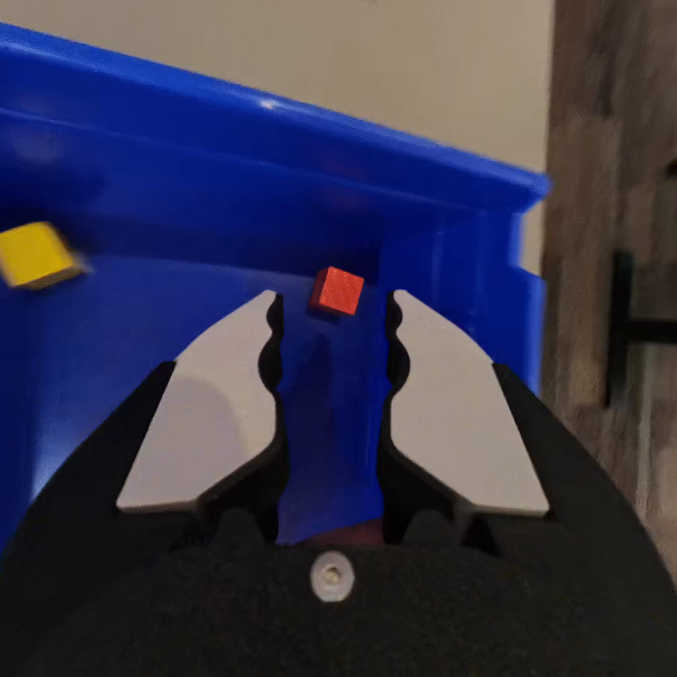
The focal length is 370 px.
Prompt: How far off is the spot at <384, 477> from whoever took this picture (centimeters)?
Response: about 7.7 centimeters

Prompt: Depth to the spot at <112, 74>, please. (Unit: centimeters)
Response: about 8.1 centimeters

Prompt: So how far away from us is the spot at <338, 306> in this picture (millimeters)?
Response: about 187 millimeters

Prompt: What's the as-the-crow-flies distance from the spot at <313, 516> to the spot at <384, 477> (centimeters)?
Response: about 15.7 centimeters

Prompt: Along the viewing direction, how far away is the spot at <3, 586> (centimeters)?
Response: about 5.3 centimeters

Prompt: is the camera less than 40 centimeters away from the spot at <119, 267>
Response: yes

